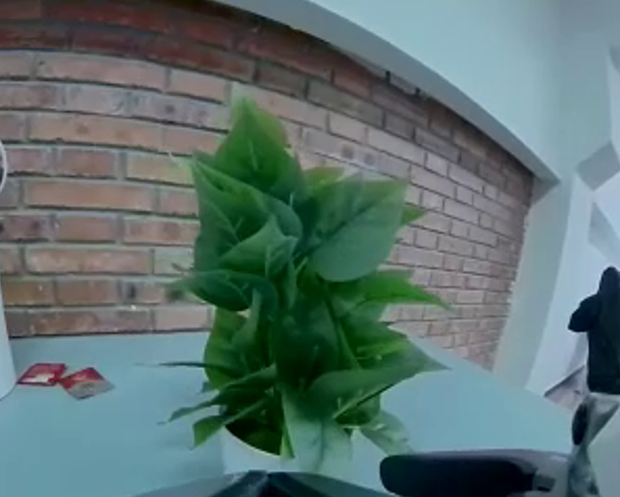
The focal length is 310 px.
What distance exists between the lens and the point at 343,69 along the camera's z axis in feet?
2.443

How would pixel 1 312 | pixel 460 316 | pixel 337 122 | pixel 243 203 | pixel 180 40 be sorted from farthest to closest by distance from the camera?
pixel 460 316 > pixel 337 122 > pixel 180 40 > pixel 1 312 > pixel 243 203

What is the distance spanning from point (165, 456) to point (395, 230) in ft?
0.931

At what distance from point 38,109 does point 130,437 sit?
1.786 ft

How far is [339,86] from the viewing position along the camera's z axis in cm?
74.2

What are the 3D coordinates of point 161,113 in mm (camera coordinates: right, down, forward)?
(-259, -257, 536)

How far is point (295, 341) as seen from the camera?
0.591 feet

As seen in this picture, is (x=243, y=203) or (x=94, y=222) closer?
(x=243, y=203)

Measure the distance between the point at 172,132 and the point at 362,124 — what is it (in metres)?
0.453

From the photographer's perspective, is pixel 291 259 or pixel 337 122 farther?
pixel 337 122

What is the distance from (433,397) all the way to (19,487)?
554 millimetres

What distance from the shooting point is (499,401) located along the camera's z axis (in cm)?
47.9

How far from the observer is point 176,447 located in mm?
254

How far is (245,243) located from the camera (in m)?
0.158

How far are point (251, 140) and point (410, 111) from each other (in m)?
0.842

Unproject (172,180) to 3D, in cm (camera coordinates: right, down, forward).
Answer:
(-24.9, -13.4, 55.7)

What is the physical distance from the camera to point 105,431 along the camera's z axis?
0.823 ft

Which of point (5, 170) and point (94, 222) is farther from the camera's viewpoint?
point (94, 222)

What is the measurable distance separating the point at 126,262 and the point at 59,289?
133 mm

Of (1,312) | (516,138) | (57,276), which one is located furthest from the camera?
(516,138)

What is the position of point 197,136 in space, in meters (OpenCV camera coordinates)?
(-0.205, -0.218, 0.576)

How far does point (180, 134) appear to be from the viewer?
0.559 metres

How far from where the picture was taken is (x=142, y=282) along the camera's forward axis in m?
0.538
